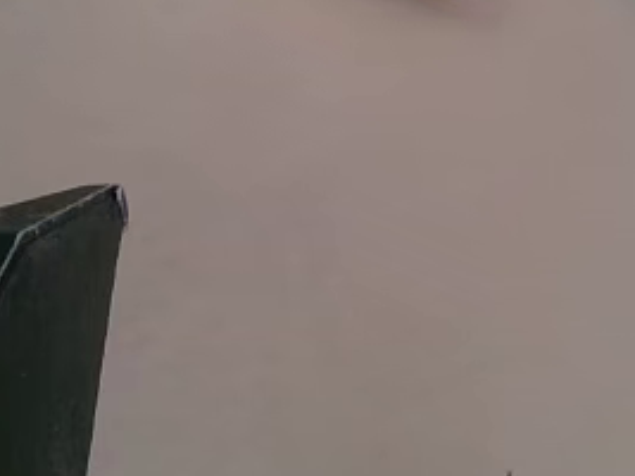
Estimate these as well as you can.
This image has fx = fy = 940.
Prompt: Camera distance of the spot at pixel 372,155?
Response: roughly 11.9 inches

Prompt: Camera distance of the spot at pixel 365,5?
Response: roughly 13.1 inches

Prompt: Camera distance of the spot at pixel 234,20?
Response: roughly 12.1 inches

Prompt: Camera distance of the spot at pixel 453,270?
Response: roughly 11.6 inches

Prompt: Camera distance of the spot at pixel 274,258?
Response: roughly 10.8 inches

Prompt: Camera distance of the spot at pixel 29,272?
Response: roughly 3.0 inches

